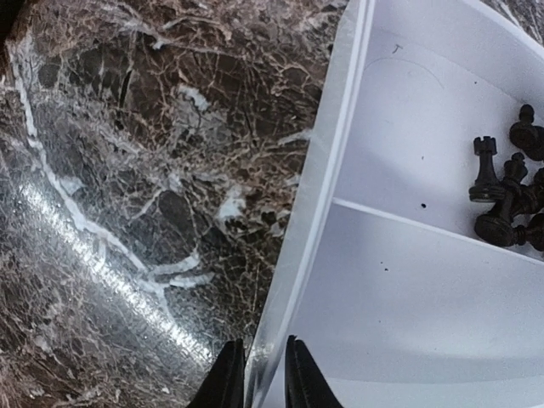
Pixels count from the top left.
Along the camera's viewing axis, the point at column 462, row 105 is 0.11 meters out.
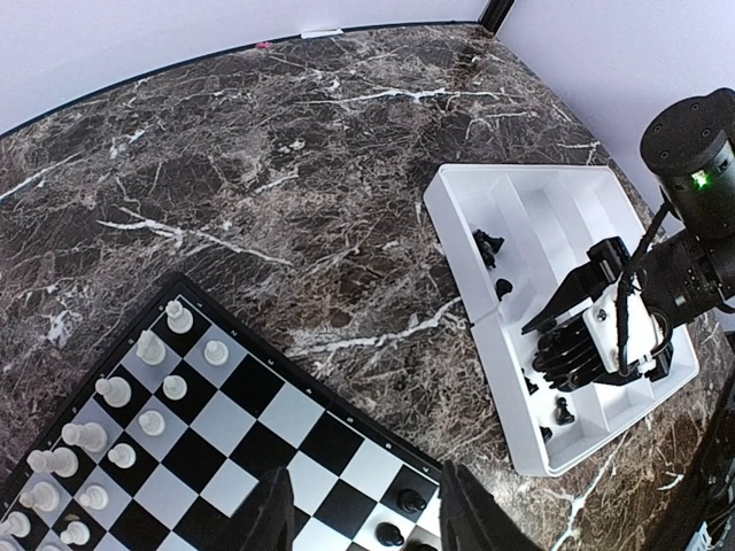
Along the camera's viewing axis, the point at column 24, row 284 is 0.24 meters out.
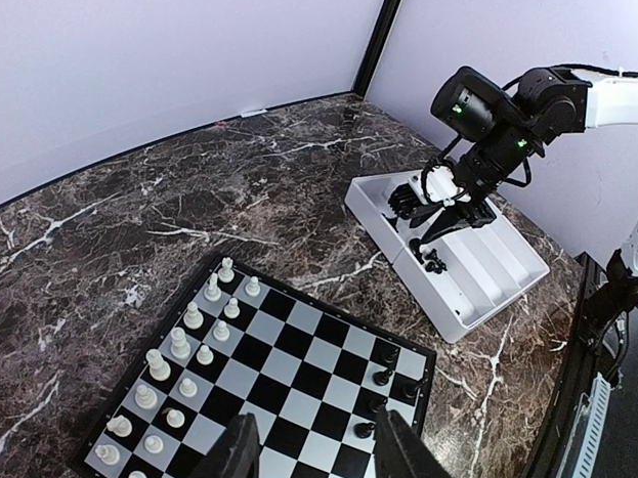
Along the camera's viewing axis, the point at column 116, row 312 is 0.32 meters out.
